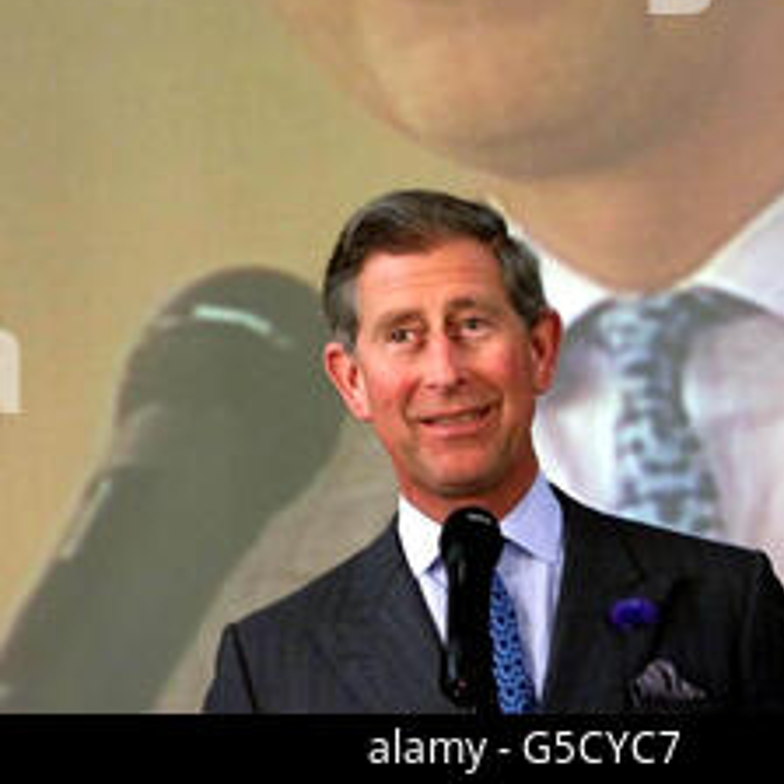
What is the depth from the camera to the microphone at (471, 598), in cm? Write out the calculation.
Opposite edges: (471, 508), (471, 711)
True span parallel to the image plane ~ 14.8 cm
Span in pixels = 711 - 508 = 203 px
Focal length ~ 16260 px
Distance = focal length * true span / span in pixels = 16260 * 14.8 / 203 = 1185.5 cm
